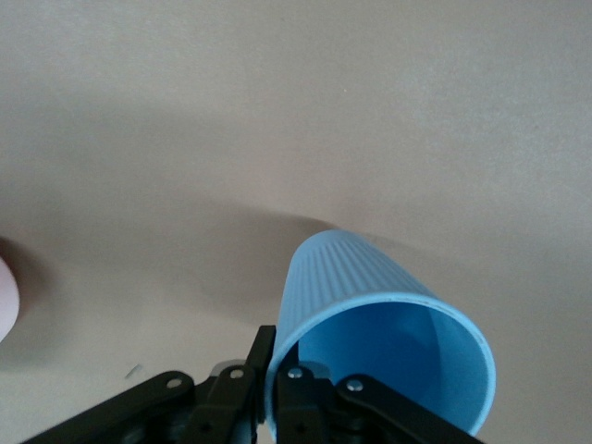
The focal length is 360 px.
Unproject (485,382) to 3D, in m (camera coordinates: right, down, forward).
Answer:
(0.071, 0.060, 0.136)

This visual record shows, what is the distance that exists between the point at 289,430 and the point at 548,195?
0.760ft

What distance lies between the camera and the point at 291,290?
0.167 meters

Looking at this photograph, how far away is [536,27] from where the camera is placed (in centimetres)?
20.5

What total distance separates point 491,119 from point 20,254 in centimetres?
33.5

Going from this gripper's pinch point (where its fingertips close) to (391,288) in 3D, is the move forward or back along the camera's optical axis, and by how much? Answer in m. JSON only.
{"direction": "back", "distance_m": 0.032}

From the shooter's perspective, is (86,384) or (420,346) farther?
(86,384)

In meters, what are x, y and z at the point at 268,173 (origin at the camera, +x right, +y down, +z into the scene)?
(-0.020, -0.034, 0.235)

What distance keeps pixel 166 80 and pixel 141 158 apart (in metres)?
0.053

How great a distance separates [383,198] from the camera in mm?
237

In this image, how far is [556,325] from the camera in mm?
258

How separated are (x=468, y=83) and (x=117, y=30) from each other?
0.214 metres

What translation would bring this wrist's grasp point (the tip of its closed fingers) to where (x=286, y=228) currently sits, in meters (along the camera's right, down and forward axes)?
(0.002, -0.060, 0.081)

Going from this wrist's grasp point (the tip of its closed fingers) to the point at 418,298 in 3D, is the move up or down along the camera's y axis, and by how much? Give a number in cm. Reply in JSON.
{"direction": "up", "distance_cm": 3.7}

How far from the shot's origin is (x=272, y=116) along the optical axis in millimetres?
225

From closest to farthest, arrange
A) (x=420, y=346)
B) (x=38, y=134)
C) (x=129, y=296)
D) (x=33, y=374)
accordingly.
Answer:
(x=420, y=346), (x=38, y=134), (x=129, y=296), (x=33, y=374)

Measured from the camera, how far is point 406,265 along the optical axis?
249mm

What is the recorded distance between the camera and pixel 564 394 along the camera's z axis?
273mm

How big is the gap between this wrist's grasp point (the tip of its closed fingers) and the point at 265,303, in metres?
0.099

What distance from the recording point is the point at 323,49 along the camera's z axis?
213 millimetres

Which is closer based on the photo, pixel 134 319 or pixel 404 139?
pixel 404 139

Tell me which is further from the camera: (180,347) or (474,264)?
(180,347)

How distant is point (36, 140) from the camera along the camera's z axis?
0.771 feet

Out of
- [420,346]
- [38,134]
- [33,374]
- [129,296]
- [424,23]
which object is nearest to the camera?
[420,346]

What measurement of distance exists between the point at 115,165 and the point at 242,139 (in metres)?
0.088

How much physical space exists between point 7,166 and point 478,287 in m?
0.335

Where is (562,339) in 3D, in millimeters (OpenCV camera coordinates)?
(193, 84, 260)
